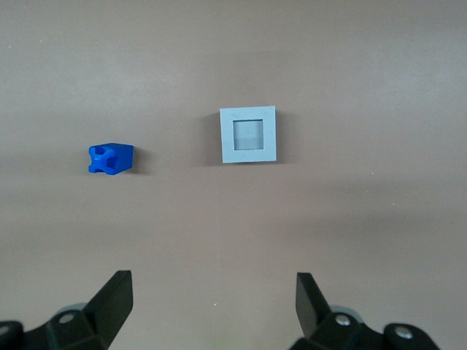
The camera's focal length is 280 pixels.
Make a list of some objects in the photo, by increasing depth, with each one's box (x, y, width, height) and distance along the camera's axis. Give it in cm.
1. blue plastic block: [220, 106, 57, 57]; 46.8 cm
2. blue plastic block: [88, 143, 46, 32]; 47.3 cm

